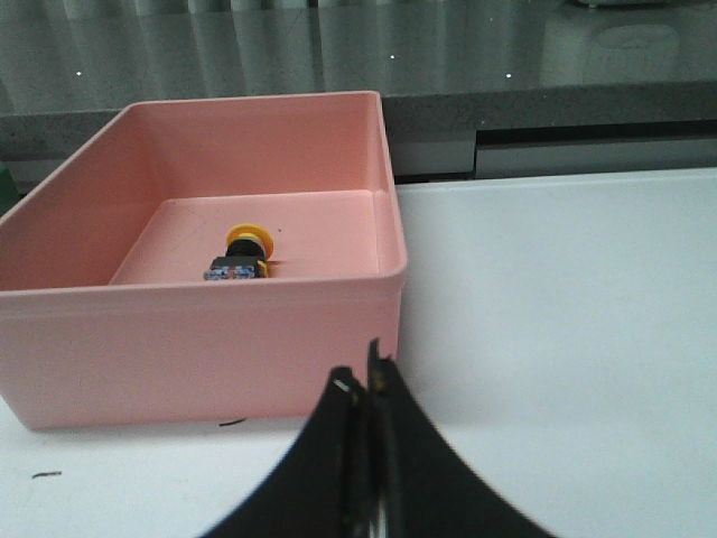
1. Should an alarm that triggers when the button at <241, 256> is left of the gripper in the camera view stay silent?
no
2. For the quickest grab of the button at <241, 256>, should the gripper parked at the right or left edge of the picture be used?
left
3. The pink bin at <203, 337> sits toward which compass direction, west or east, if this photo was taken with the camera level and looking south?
east
